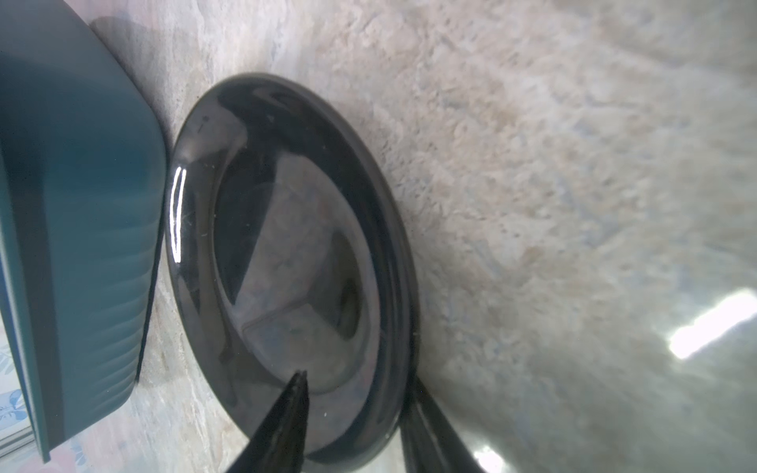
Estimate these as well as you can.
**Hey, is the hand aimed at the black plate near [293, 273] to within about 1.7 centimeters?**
No

